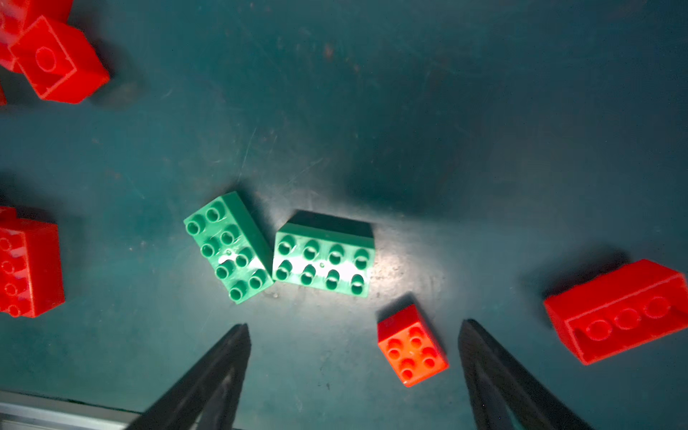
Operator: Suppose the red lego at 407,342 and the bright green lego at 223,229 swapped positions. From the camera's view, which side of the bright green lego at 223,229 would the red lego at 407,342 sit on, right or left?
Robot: left
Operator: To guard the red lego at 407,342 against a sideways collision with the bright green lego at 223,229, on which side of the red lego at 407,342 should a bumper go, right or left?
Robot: left
